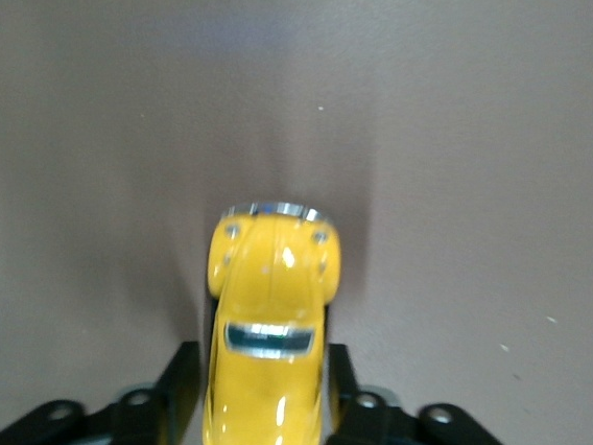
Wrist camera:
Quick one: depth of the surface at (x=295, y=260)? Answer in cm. 14.0 cm.
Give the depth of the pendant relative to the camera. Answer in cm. Pendant not found.
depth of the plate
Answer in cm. No plate in view.
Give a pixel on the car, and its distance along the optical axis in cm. (x=269, y=331), 13.7 cm
